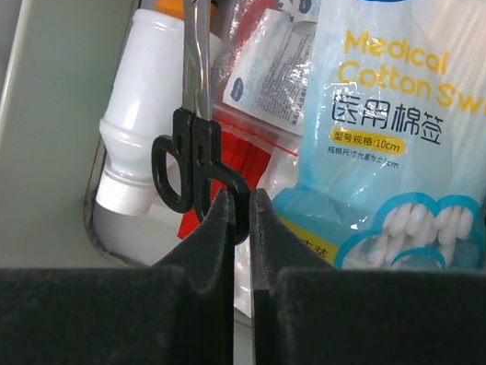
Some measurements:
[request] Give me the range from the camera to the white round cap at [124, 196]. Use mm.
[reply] 201 millimeters
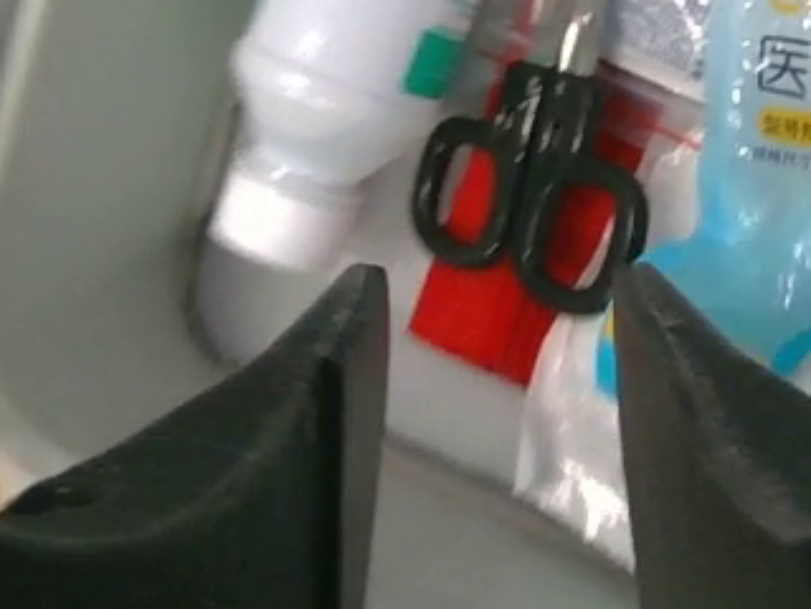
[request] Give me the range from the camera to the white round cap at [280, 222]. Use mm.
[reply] 236 millimeters
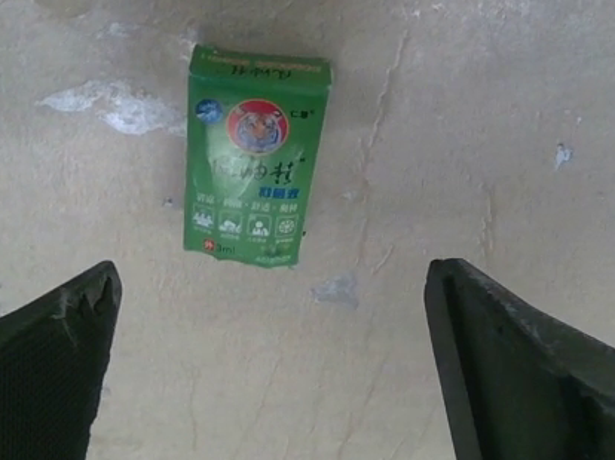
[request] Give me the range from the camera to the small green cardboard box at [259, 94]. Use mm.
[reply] 153 millimeters
